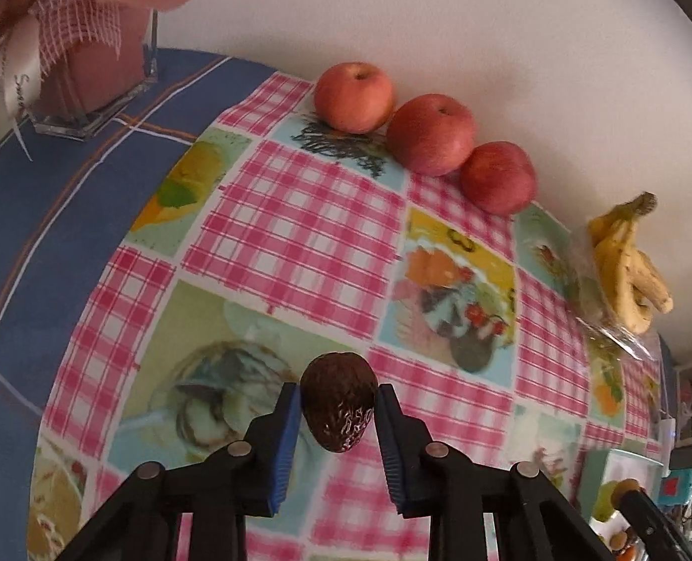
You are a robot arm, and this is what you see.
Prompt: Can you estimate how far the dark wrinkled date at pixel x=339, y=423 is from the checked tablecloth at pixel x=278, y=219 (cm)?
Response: Approximately 12.5 cm.

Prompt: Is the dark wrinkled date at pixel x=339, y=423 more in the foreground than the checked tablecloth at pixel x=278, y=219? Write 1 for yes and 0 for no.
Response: 1

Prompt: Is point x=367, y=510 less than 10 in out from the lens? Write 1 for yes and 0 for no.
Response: 1

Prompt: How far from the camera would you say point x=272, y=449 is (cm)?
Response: Approximately 6.8 cm.

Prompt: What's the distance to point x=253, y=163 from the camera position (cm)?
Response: Approximately 19.8 cm.

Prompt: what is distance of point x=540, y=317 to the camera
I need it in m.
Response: Approximately 0.230 m.

